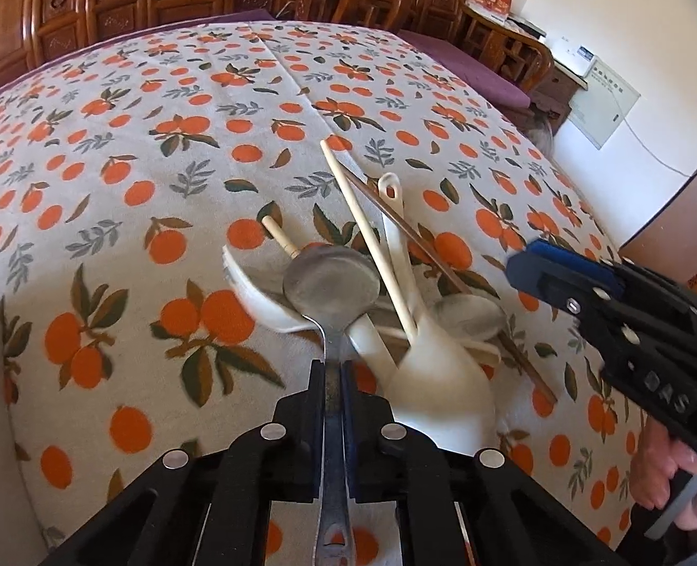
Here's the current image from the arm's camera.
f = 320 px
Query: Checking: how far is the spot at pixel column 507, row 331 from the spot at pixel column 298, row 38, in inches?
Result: The distance is about 18.1 in.
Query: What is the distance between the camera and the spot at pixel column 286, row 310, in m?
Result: The spot at pixel column 286, row 310 sits about 0.134 m away.
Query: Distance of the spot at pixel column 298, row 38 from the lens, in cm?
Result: Roughly 35.6 cm from the viewpoint.
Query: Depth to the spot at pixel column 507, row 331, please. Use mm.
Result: It's 171 mm away.
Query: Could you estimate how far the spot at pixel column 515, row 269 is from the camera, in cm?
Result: Somewhere near 13.3 cm.
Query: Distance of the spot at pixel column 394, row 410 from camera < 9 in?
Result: Yes.
